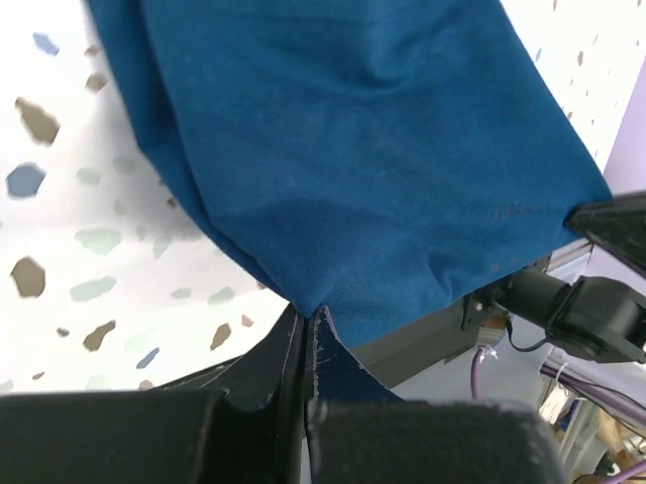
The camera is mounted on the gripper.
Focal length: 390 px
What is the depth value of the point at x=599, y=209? About 0.218 m.
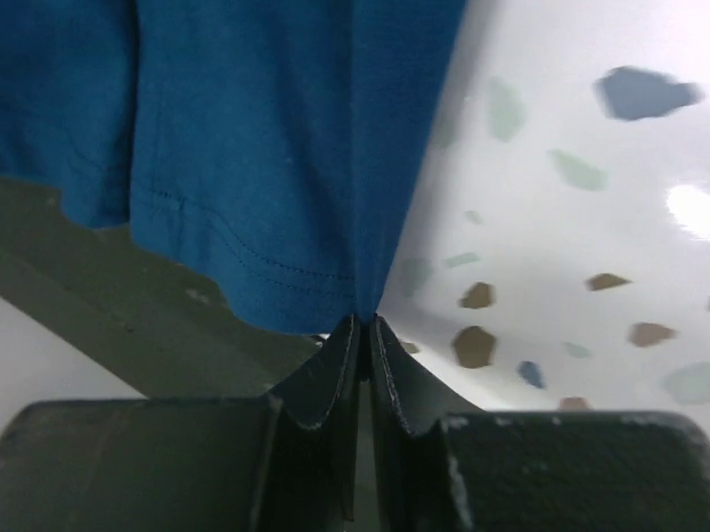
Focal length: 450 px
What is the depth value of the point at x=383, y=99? About 0.112 m.
